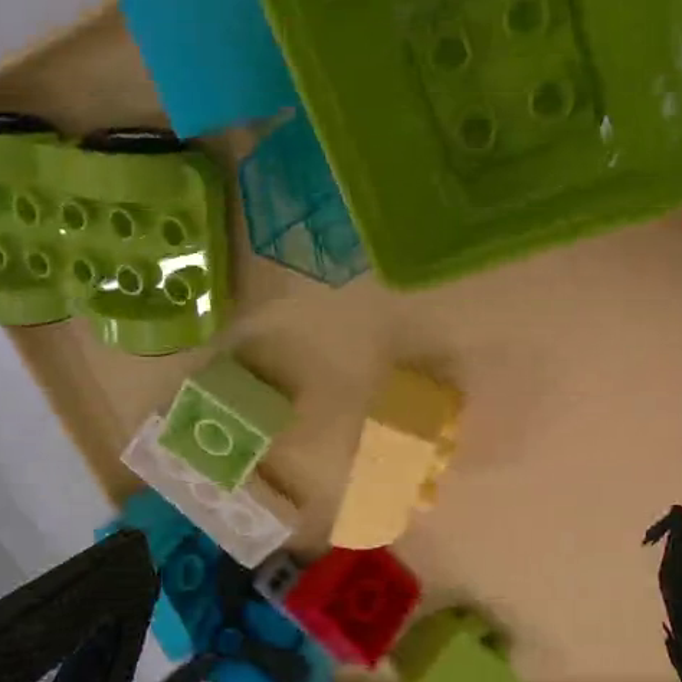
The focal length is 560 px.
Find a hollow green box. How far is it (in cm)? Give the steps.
Location: (225, 417)
Endpoints: (193, 465), (254, 377)
Span in pixels = √((254 - 193)² + (465 - 377)²) = 107 px
Physical span ≈ 3.6 cm
Depth = focal length × physical span / span in pixels = 560 × 3.6 / 107 = 18.8 cm
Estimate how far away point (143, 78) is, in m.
0.16
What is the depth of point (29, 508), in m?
0.26
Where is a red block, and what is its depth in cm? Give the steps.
Location: (353, 600)
Endpoints: (319, 640), (393, 558)
Span in pixels = √((393 - 319)² + (640 - 558)²) = 110 px
Physical span ≈ 3.8 cm
Depth = focal length × physical span / span in pixels = 560 × 3.8 / 110 = 19.3 cm
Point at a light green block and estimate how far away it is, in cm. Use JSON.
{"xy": [452, 651], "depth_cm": 19.6}
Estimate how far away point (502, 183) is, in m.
0.13
